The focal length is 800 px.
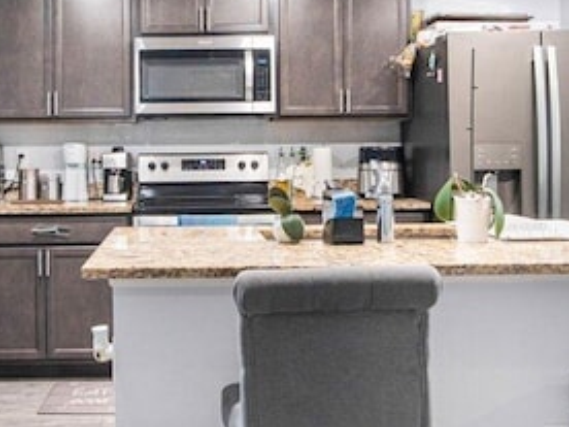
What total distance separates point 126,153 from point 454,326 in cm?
288

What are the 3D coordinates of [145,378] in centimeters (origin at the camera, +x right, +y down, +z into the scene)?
(-37, 44, 216)

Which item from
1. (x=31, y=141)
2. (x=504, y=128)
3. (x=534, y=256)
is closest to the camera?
(x=534, y=256)

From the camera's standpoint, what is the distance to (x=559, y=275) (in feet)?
6.75

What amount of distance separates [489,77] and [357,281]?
101 inches

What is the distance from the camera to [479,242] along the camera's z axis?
94.4 inches

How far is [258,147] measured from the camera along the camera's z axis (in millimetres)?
4786

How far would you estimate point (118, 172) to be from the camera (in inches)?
177

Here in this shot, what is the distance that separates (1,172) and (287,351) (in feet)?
11.3

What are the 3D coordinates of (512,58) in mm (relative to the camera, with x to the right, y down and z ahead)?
(1107, -756, 3899)

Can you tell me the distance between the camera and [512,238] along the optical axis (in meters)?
2.49

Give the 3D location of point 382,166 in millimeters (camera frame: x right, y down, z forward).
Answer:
(546, -270, 4504)

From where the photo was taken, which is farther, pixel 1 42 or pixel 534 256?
pixel 1 42

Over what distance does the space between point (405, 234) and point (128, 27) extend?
2.35 meters

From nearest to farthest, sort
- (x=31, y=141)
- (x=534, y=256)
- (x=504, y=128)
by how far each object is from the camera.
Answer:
(x=534, y=256)
(x=504, y=128)
(x=31, y=141)

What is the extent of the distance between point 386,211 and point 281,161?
2351mm

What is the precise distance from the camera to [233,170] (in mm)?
4441

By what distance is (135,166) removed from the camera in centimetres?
472

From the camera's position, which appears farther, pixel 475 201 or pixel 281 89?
pixel 281 89

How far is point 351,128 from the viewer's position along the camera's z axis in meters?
4.81

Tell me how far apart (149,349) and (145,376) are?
73 millimetres

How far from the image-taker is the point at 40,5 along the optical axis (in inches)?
170
